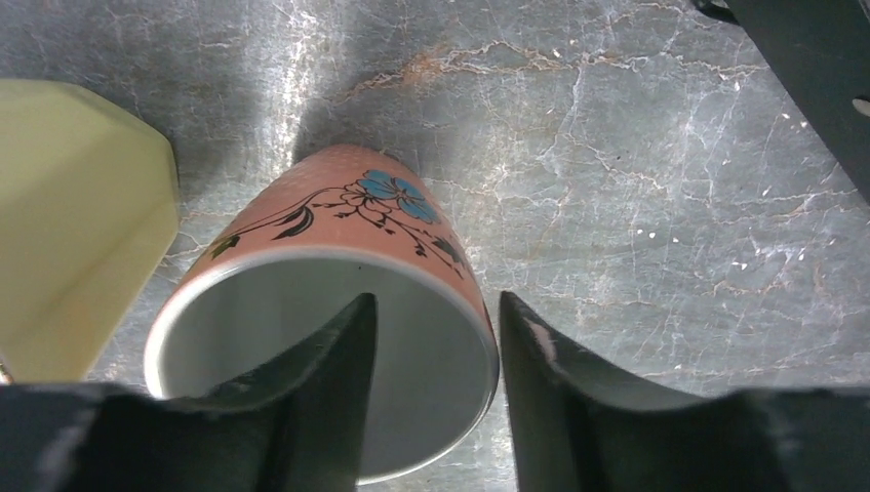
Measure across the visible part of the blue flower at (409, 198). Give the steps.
Physical size ≈ 2.3 cm
Edge pixels: (365, 176), (436, 212)
Size in pixels = √((436 - 365)² + (212 - 176)²) = 80 px
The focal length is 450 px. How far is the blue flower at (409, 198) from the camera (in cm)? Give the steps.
Distance = focal length · physical size / size in pixels = 450 · 2.3 / 80 = 12.9 cm
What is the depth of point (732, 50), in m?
0.174
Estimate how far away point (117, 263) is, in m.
0.122
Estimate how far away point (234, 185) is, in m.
0.183
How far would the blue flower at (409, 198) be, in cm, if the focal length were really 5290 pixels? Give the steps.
Distance = focal length · physical size / size in pixels = 5290 · 2.3 / 80 = 152.1 cm
